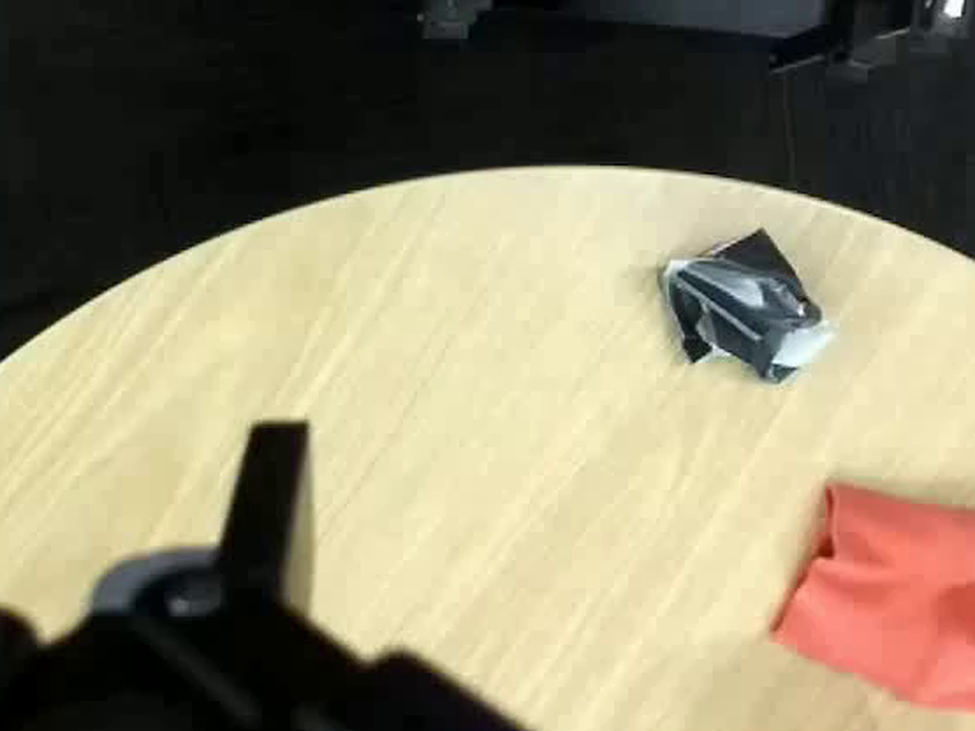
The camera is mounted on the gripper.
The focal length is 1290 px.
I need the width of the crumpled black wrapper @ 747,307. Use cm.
It measures about 6.3 cm.
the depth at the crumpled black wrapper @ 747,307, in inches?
Approximately 24.0 in.
